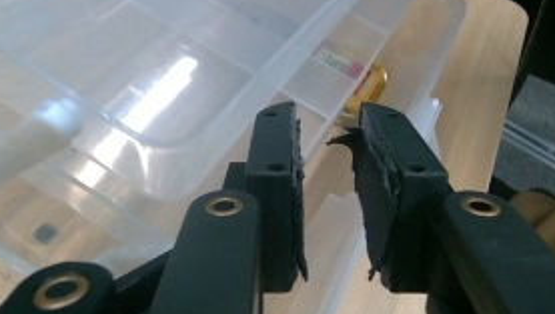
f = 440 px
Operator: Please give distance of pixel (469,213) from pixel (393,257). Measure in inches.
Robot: 0.8 inches
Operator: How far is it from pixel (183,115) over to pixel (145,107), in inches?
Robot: 1.0 inches
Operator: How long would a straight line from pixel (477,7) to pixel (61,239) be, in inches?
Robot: 19.5 inches
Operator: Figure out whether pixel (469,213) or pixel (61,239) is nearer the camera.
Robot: Pixel (469,213)
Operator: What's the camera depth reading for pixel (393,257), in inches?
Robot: 3.3 inches
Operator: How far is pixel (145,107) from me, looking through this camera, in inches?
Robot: 11.4 inches
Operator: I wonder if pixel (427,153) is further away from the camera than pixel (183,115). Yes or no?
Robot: No
